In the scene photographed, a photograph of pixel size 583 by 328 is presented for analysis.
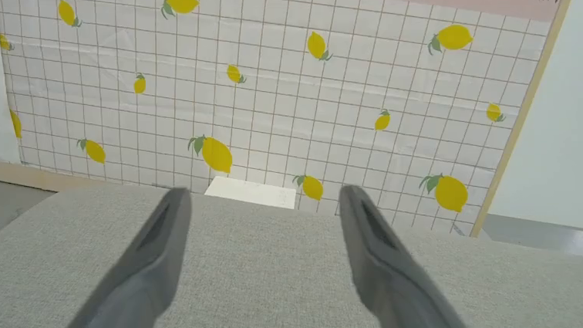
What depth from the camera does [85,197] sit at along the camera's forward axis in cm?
42.5

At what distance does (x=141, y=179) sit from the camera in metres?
0.998

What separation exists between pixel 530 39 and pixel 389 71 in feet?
0.938

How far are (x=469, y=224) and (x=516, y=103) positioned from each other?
31.6cm

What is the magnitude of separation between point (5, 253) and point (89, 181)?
2.523 feet

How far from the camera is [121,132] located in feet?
3.128

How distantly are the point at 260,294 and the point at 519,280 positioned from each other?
0.261 m

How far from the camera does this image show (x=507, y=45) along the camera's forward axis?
0.837 meters

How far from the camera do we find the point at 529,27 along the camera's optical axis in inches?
32.38

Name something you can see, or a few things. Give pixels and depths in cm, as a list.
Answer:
- lemon-patterned panel [258, 78]: 88.4 cm

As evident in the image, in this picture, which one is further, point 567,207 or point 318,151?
point 567,207

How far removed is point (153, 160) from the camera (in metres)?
0.980

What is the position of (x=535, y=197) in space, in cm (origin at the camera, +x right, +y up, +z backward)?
(71.2, -9.7, -116.6)

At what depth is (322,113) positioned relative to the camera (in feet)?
2.987

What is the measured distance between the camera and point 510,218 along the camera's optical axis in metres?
1.198

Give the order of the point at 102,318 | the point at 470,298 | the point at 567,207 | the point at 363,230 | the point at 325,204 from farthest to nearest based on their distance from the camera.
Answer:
1. the point at 567,207
2. the point at 325,204
3. the point at 470,298
4. the point at 363,230
5. the point at 102,318

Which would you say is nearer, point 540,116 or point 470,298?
point 470,298

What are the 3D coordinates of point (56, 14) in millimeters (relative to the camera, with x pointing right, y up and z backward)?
(-560, 361, -840)
